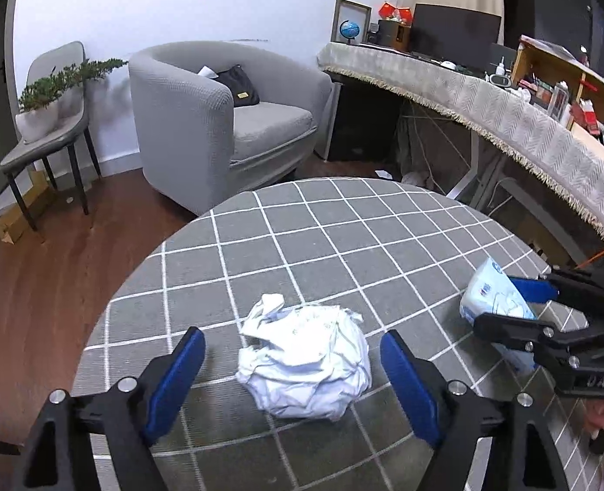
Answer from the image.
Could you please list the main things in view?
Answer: Crumpled white wad, round table, armchair, chair, plant, desk, monitor, grippers
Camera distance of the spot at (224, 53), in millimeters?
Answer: About 956 millimeters.
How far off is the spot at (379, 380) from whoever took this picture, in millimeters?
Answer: About 128 millimeters.
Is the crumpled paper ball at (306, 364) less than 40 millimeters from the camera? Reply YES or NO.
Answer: NO.
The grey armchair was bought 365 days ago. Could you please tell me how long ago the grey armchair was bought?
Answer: The grey armchair was bought 365 days ago.
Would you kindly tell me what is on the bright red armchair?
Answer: The armchair is grey; a black item is on it.
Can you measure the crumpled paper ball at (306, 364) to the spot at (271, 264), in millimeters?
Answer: About 92 millimeters.
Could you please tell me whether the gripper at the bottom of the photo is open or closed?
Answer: The gripper is open, with its two blue-padded jaws apart.
